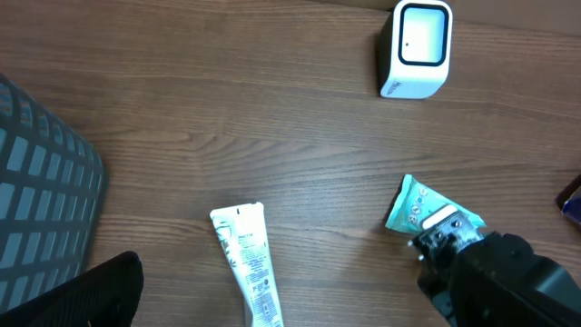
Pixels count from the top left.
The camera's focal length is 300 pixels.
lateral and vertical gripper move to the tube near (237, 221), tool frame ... 7 centimeters to the left, then 16 centimeters down
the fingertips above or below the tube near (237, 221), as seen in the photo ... below
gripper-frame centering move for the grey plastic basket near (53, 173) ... 22 centimeters to the left, then 5 centimeters down
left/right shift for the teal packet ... 18 centimeters to the right
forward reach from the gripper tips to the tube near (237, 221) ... 24 centimeters
